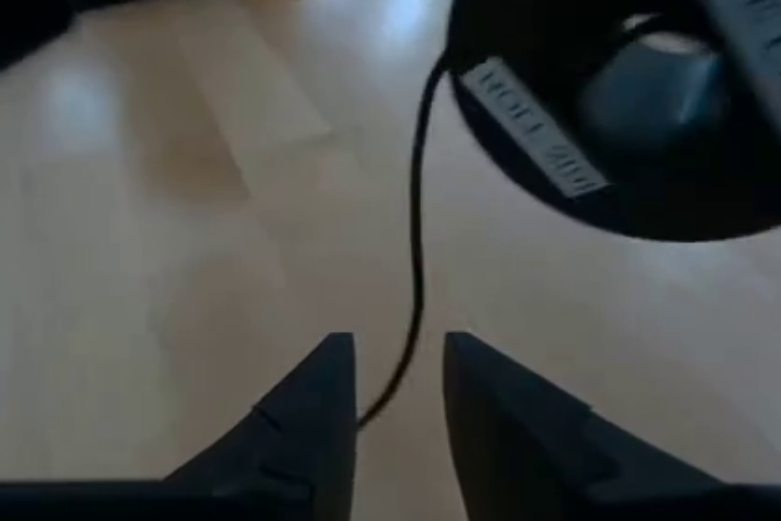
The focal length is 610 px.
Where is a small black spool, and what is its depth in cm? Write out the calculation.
Position in the image: (707, 178)
Opposite edges: (530, 193), (714, 26)
Size in the image = sqrt((714 - 530)**2 + (193 - 26)**2) = 248 px
Real size ~ 4.2 cm
Distance = focal length * real size / size in the image = 610 * 4.2 / 248 = 10.3 cm
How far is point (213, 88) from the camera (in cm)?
30.0
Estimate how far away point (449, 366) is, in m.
0.098
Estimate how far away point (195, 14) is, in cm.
37.8
